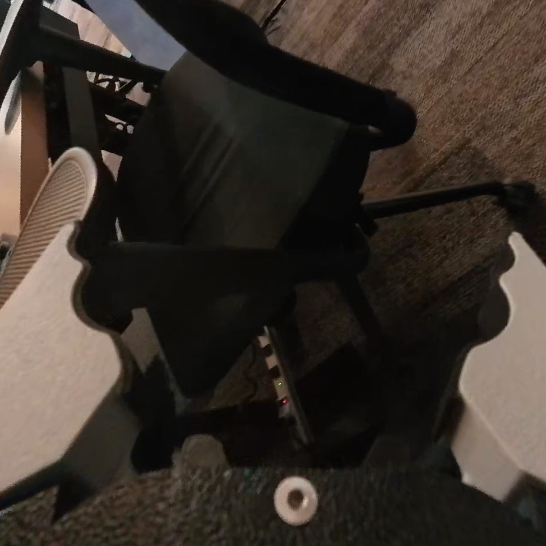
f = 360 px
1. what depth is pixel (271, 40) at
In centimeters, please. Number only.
124.3
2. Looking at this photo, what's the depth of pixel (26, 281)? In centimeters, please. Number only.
9.8
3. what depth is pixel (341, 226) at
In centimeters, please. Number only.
43.6
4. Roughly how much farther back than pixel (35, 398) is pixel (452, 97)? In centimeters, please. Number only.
68.7
